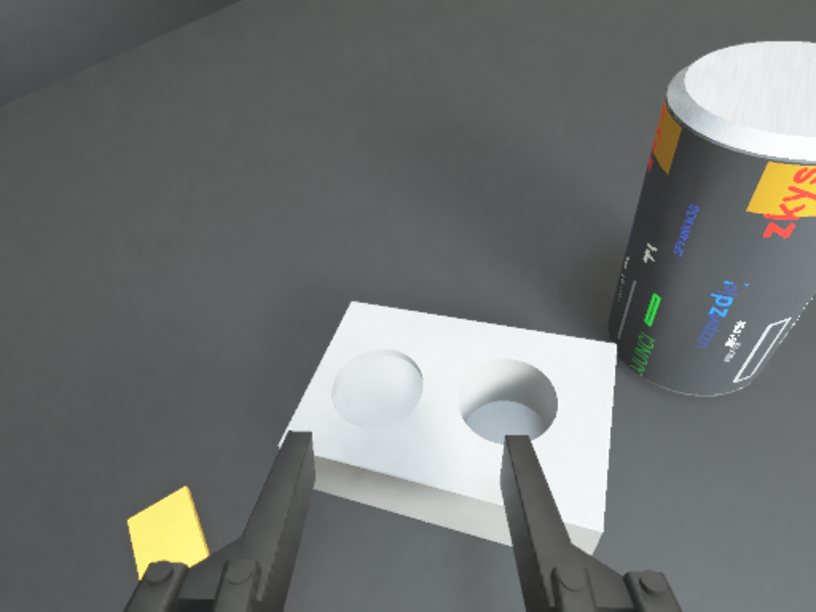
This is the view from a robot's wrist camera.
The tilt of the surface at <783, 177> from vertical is 0 deg.
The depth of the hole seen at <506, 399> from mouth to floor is 3.1 centimetres.
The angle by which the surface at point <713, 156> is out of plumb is 0 deg.
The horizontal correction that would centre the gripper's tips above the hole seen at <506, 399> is 4.8 centimetres.
